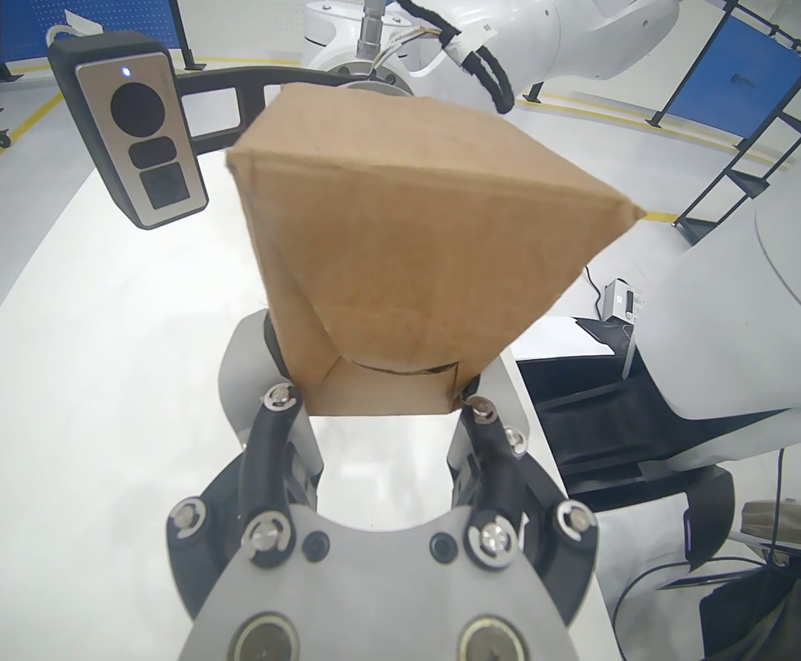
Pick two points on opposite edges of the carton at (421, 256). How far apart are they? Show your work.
Actual size ≈ 8.4 cm
Edge pixels: (269, 105), (509, 343)
Apparent size = sqrt((509 - 269)^2 + (343 - 105)^2) = 338 px
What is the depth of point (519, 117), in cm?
237.2
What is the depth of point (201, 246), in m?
0.390
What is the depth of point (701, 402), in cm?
30.7
